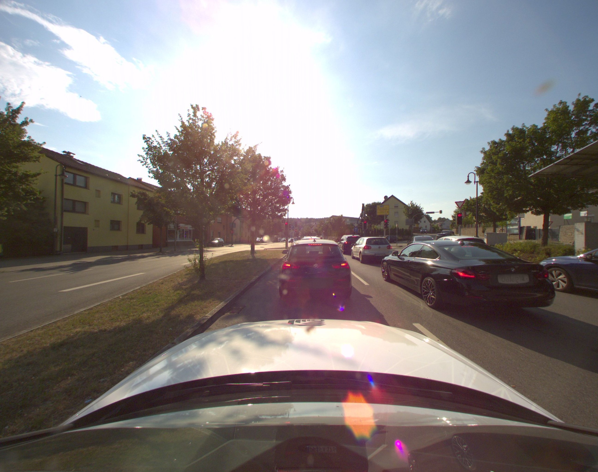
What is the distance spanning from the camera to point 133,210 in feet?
82.1

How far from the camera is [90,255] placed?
1895 cm

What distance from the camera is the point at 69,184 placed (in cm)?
1837

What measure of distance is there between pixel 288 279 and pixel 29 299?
21.9ft

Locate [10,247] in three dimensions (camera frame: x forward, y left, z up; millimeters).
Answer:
(14786, 19333, -845)

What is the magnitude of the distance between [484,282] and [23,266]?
66.3 ft

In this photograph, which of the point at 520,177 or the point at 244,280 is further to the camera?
the point at 520,177

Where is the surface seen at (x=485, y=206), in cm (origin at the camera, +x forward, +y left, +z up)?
(2367, -1926, 292)

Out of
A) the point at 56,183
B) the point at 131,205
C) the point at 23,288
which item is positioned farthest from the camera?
the point at 131,205

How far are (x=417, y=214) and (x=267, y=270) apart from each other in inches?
2040

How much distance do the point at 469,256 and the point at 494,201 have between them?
42.1 ft

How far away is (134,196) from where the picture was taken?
20706 millimetres

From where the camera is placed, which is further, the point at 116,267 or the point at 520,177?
the point at 520,177

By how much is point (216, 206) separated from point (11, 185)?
508 inches

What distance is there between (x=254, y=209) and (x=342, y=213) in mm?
49027

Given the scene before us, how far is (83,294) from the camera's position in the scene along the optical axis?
237 inches

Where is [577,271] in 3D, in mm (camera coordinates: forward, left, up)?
(5351, -6559, -879)

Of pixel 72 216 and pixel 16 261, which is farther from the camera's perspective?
pixel 72 216

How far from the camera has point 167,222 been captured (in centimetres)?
2357

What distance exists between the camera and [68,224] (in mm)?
18149

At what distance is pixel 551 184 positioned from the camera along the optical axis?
13056 mm

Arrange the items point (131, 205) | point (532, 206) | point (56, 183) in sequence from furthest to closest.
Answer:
point (131, 205)
point (56, 183)
point (532, 206)

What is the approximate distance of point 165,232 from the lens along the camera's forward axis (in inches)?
1231
